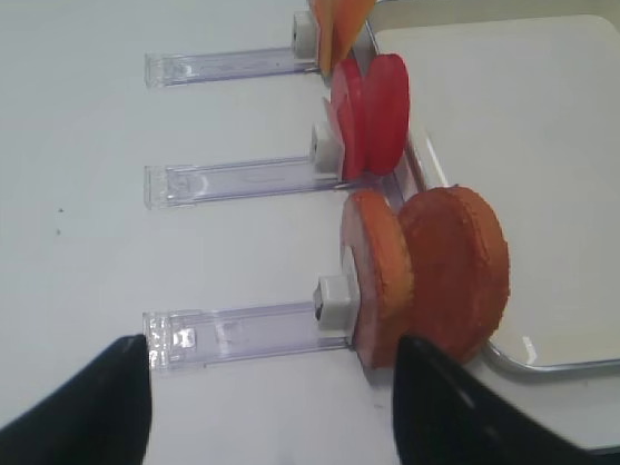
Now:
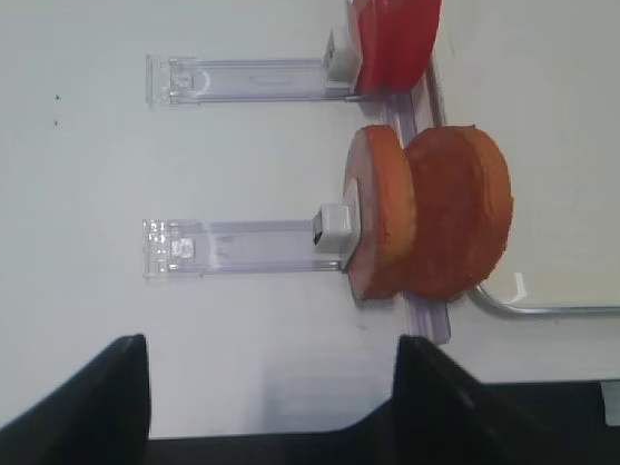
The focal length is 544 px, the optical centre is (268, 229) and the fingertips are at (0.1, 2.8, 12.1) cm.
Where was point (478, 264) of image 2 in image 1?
[484, 312]
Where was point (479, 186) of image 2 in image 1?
[471, 233]
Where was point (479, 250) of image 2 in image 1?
[482, 298]
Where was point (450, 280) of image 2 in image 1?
[459, 335]
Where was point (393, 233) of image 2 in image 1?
[390, 283]
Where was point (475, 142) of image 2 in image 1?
[460, 195]
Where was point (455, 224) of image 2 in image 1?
[455, 276]
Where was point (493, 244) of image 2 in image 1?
[496, 290]
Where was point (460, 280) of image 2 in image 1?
[470, 332]
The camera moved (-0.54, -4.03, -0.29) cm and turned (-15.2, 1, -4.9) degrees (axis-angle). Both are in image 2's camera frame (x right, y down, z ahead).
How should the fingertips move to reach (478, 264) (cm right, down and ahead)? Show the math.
Match in image 1: (484, 312)
Lens distortion: small
Corrected for the turn = (484, 312) rotated by (15.2, -1, 4.9) degrees = (470, 184)
Shift in y = 184 − 264 = -80 px
Pixels from centre = 184 − 229 = -45 px
Depth = (focal length × move down − pixels from centre × move ahead) / shift = (544 × (-4.03) − (-45) × (-0.29)) / (-80) = (-2192.32 − 13.05) / (-80) = -2205.37 / (-80) = 27.6 cm
Right of the camera = (x − centre x) × depth / focal length = (478 − 268) × 27.6 / 544 = 10.7 cm
Down from the camera = (y − centre y) × depth / focal length = (264 − 229) × 27.6 / 544 = 1.8 cm
From the fingertips = (right, down, depth) − fingertips = (10.7, 1.8, 27.6) − (0.1, 2.8, 12.1) = (10.6, -1.0, 15.5) cm
Would the fingertips close on that exact spot? no
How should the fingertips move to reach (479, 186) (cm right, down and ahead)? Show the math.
Match in image 1: (471, 233)
Lens distortion: small
Corrected for the turn = (471, 233) rotated by (15.2, -1, 4.9) degrees = (471, 104)
Shift in y = 104 − 186 = -82 px
Pixels from centre = 104 − 229 = -125 px
Depth = (focal length × move down − pixels from centre × move ahead) / shift = (544 × (-4.03) − (-125) × (-0.29)) / (-82) = (-2192.32 − 36.25) / (-82) = -2228.57 / (-82) = 27.2 cm
Right of the camera = (x − centre x) × depth / focal length = (479 − 268) × 27.2 / 544 = 10.5 cm
Down from the camera = (y − centre y) × depth / focal length = (186 − 229) × 27.2 / 544 = -2.1 cm
From the fingertips = (right, down, depth) − fingertips = (10.5, -2.1, 27.2) − (0.1, 2.8, 12.1) = (10.4, -4.9, 15.1) cm
Would the fingertips close on that exact spot? no
